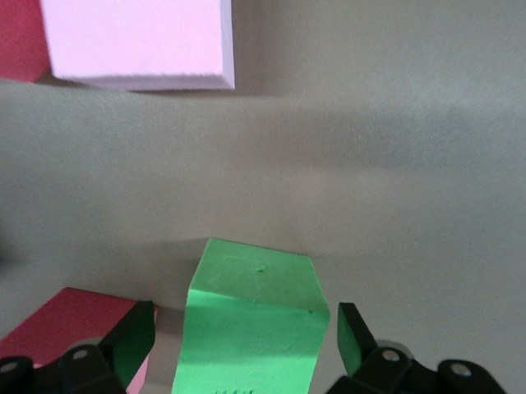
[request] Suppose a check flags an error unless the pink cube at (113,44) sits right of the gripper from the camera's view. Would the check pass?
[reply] no
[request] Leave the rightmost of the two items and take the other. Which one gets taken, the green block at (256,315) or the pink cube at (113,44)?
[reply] the pink cube
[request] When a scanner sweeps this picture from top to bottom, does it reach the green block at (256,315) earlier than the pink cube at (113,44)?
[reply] no
